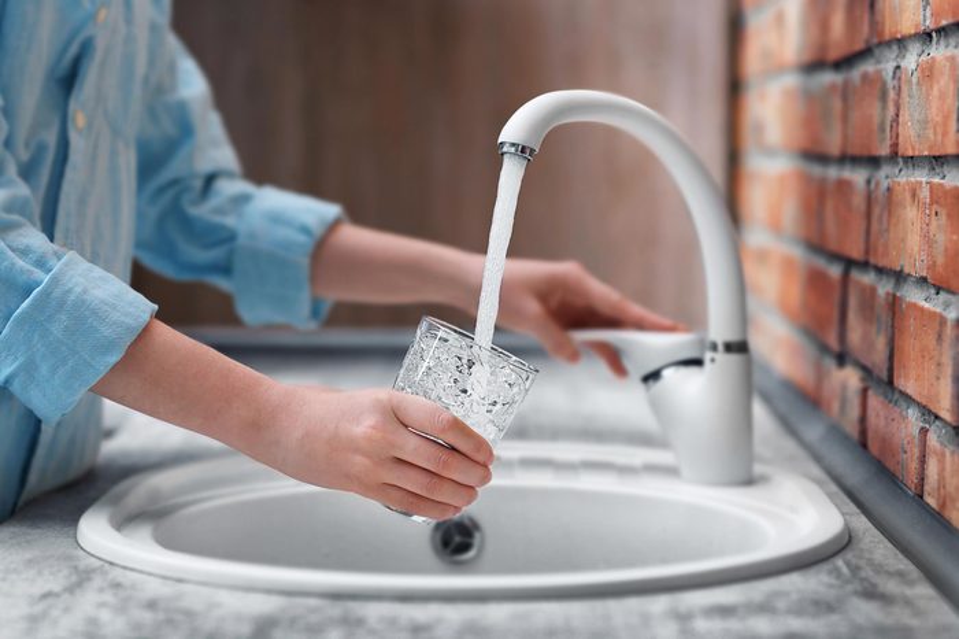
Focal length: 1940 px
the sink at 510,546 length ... 1.8 ft
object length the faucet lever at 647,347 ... 0.3 ft
